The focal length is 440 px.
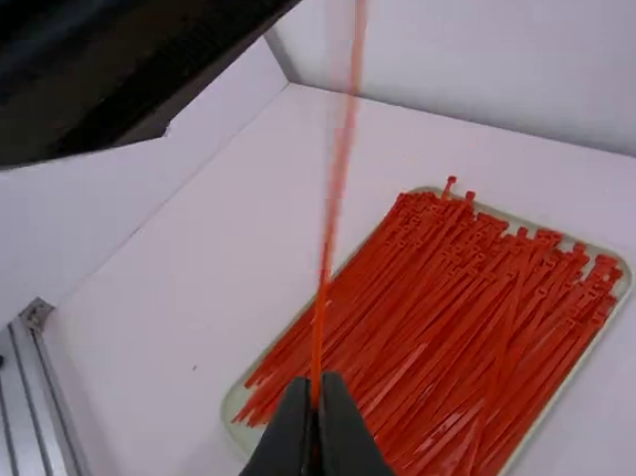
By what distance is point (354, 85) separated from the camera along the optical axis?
77.5cm

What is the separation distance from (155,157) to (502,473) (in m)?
0.69

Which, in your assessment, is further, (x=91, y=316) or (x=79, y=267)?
(x=79, y=267)

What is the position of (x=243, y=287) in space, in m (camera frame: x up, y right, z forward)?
(-0.068, -0.101, 0.590)

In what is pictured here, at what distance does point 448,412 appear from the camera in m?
0.38

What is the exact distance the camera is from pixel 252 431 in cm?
45.3

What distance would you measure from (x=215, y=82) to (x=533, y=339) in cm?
66.5

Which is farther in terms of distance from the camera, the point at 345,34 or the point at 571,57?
the point at 345,34

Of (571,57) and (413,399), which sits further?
(571,57)

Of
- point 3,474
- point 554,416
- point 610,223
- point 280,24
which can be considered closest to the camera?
point 554,416

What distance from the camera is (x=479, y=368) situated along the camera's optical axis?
1.284 ft

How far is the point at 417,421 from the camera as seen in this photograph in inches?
15.22

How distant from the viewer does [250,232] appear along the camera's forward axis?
65.5cm

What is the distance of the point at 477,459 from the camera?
1.150ft

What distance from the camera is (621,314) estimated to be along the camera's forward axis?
0.38m

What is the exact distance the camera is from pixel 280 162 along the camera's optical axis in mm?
733

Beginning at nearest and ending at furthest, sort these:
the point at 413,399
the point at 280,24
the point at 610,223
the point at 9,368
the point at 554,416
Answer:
the point at 554,416 → the point at 413,399 → the point at 610,223 → the point at 9,368 → the point at 280,24

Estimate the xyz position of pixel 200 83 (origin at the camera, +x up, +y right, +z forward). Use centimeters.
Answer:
(2.7, -2.1, 7.6)

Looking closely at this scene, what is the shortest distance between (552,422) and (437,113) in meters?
0.47

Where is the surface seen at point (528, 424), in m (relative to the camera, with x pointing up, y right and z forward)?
(-0.153, 0.171, 0.352)

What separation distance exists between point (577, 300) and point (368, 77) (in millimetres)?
496

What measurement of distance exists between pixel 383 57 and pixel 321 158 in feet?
0.59

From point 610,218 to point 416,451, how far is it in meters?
0.30
